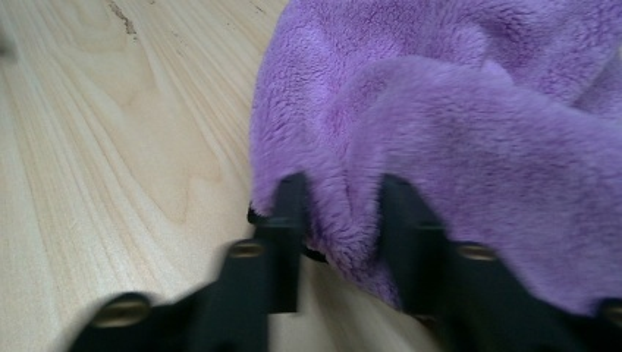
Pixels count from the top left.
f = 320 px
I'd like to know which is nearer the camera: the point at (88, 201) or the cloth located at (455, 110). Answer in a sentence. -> In the comparison between the point at (88, 201) and the cloth located at (455, 110), the closer to the camera is the cloth located at (455, 110).
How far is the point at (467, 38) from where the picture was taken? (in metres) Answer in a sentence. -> The picture puts the point at (467, 38) at a depth of 0.11 m.
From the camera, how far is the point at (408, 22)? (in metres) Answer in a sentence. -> In this image, the depth of the point at (408, 22) is roughly 0.13 m.
